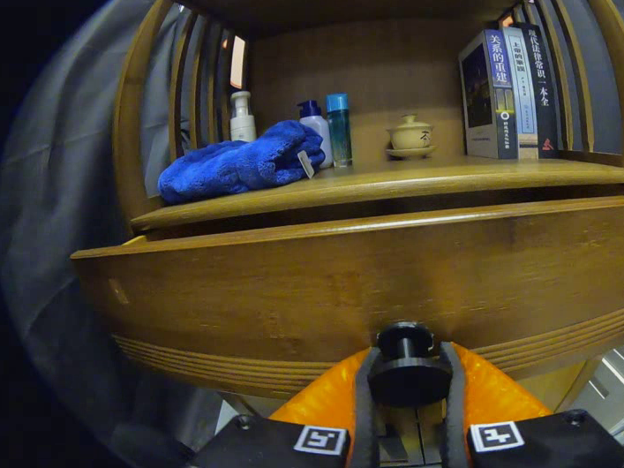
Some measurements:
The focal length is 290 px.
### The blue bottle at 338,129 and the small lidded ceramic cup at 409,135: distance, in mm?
125 mm

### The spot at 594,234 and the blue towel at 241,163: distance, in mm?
298 mm

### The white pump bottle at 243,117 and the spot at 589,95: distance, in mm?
555 mm

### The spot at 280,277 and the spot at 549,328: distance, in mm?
155 mm

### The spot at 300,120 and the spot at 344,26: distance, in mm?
288 mm

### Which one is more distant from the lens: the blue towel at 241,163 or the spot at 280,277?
the blue towel at 241,163

